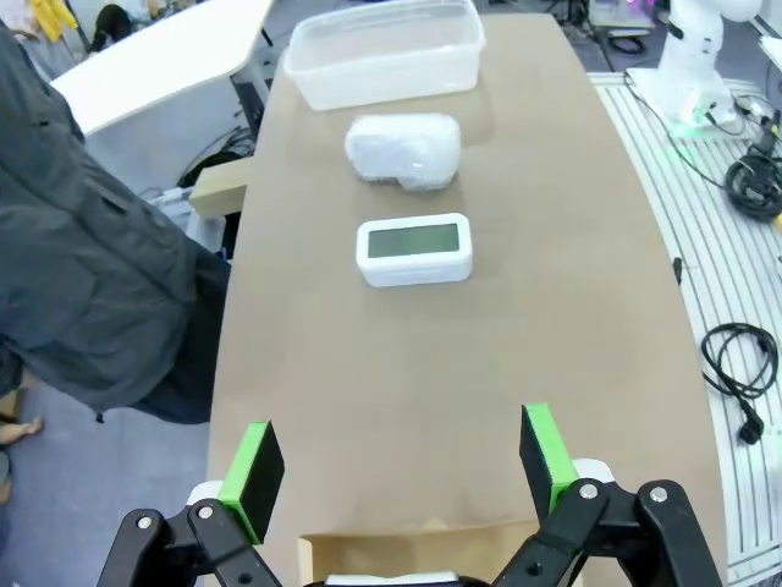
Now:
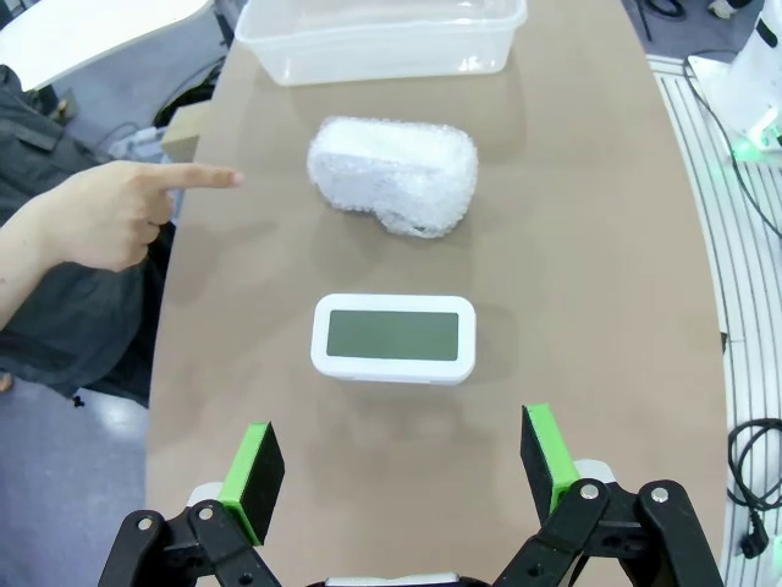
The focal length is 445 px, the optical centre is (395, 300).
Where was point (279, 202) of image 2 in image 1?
[322, 183]
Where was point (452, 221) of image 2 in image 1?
[448, 176]
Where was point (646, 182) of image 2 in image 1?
[586, 145]
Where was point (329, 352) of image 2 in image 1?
[369, 256]
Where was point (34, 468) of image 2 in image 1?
[64, 506]
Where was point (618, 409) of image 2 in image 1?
[586, 287]
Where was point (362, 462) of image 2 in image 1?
[397, 342]
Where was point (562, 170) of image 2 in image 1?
[522, 144]
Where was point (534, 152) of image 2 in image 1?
[501, 135]
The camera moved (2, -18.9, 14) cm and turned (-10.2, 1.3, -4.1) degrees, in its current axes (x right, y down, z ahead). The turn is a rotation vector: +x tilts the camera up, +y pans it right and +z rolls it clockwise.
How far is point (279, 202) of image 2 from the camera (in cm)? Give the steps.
Match in image 1: (322, 183)
Lens distortion: small
Without the rotation = (322, 183) rotated by (10.2, -1.3, 4.1) degrees = (318, 87)
Disparity in y = 87 - 202 = -115 px
Pixels from centre = 87 - 300 = -213 px
Depth = (focal length * move down - pixels from centre * move ahead) / disparity = (445 * (-18.9) - (-213) * 14) / (-115) = (-8410.5 - (-2982)) / (-115) = -5428.5 / (-115) = 47.2 cm
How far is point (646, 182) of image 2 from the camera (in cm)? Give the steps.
Match in image 1: (586, 145)
Lens distortion: too large to triangulate
Depth by eye ~ 42.3 cm
